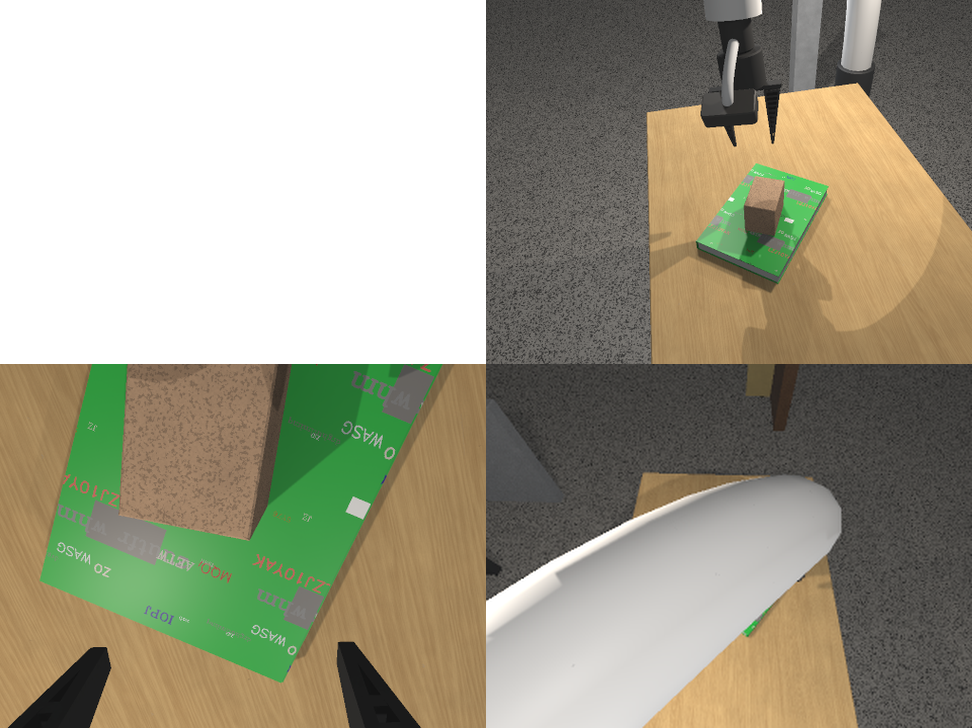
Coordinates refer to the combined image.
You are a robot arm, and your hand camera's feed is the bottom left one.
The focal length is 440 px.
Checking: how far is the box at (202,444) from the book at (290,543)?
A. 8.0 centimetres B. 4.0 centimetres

A

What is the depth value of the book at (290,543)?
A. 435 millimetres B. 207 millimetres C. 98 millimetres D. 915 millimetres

B

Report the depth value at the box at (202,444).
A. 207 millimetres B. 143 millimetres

B

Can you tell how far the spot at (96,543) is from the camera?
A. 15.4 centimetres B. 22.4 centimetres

B

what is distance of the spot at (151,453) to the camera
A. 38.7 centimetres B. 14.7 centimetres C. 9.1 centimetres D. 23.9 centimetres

B

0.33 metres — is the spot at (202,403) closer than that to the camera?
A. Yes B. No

A

